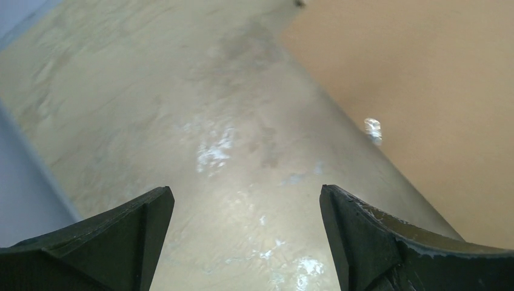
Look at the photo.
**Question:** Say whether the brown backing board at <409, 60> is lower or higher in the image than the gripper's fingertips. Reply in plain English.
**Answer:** The brown backing board at <409, 60> is higher in the image.

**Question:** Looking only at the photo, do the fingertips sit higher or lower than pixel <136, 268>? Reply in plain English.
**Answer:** The fingertips are higher in the photo.

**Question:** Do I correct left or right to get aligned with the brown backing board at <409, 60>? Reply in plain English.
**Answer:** To grasp the brown backing board at <409, 60>, the jaws have to slide right.

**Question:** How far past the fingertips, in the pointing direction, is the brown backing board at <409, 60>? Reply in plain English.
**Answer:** Along the gripper's pointing direction, the brown backing board at <409, 60> lies ahead of the fingertips by 11.2 cm.

